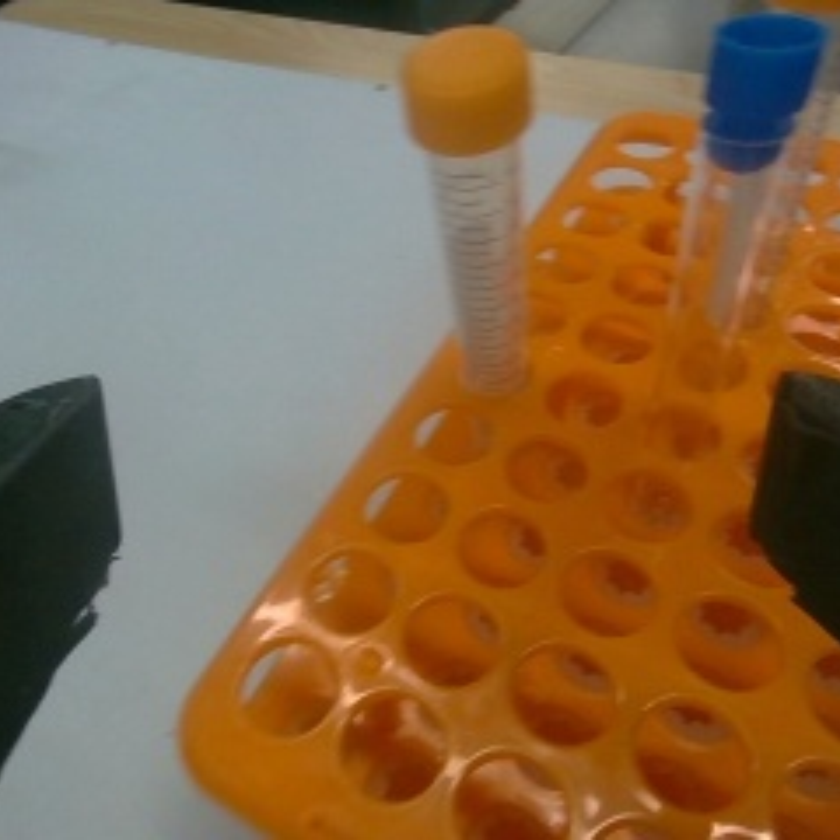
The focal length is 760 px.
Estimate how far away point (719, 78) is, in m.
0.118
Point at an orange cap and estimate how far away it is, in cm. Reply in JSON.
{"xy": [467, 71], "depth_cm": 11.8}
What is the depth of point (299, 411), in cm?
25.4
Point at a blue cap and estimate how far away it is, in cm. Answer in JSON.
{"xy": [771, 43], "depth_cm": 11.8}
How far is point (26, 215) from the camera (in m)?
0.355
